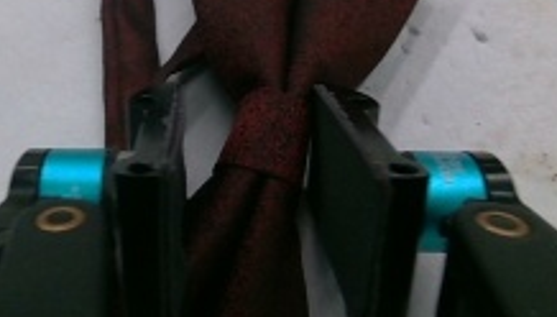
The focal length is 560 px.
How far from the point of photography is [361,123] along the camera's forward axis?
0.09 m

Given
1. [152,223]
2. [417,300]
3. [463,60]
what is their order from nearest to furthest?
[152,223] → [417,300] → [463,60]

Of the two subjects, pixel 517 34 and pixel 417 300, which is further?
pixel 517 34

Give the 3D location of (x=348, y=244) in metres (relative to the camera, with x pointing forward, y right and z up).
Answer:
(0.084, 0.010, -0.012)

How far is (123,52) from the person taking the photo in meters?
0.12

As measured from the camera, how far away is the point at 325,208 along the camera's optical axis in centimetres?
9.3

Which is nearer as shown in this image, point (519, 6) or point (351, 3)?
point (351, 3)

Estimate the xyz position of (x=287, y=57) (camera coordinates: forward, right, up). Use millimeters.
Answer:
(106, 1, 19)

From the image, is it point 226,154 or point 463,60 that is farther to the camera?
point 463,60

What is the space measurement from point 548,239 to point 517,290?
0.01 metres

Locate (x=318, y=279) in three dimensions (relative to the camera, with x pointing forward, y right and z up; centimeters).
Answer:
(9.5, 0.6, -2.0)

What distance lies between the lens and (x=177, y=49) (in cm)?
11.9

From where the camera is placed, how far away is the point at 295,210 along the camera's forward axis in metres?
0.10

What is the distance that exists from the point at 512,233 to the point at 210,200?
44mm

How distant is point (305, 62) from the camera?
103 mm

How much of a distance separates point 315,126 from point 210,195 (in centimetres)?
2.1

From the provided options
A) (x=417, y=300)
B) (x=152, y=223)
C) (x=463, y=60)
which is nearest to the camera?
(x=152, y=223)

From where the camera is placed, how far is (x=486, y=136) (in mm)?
118

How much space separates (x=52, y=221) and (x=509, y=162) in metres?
0.09

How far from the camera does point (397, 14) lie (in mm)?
111

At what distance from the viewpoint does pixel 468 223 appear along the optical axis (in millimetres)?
72

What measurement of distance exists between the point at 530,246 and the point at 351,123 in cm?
2.9

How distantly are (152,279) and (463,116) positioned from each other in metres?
0.08
